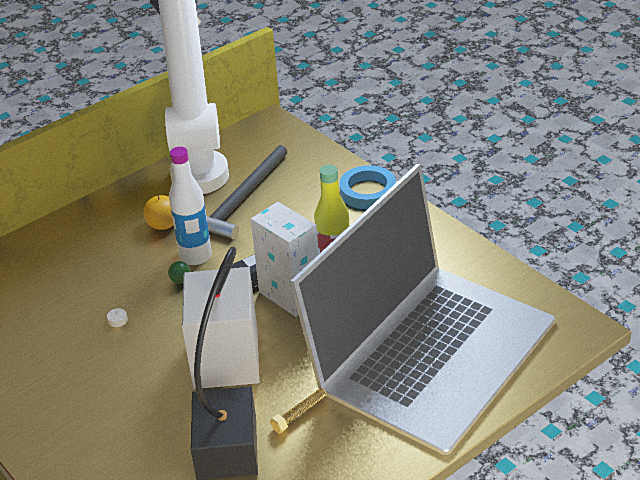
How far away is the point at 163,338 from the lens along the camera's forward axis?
6.412ft

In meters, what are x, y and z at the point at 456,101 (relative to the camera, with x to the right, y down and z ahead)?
(0.453, -0.460, 3.834)

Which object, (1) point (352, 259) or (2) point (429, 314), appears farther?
(2) point (429, 314)

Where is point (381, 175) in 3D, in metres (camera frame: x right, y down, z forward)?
(0.120, -0.125, 2.244)

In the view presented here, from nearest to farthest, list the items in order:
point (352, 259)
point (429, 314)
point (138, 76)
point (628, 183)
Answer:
point (352, 259) < point (429, 314) < point (628, 183) < point (138, 76)

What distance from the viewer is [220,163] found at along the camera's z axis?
7.474ft

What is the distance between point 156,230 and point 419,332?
1.875 ft

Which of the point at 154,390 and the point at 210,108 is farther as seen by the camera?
the point at 210,108

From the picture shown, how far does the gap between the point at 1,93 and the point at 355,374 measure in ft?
8.489

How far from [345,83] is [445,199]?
0.732m

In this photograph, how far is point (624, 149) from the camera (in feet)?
11.721

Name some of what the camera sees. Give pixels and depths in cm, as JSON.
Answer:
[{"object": "laptop", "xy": [409, 325], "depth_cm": 192.6}, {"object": "hammer", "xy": [240, 195], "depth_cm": 221.7}]

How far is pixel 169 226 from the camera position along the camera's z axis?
85.22 inches

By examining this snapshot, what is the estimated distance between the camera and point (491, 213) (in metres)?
3.366

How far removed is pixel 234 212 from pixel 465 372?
0.604m

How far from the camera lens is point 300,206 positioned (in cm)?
221.4

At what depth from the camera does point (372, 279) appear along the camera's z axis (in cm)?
187.5

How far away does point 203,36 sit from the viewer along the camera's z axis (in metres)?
4.266
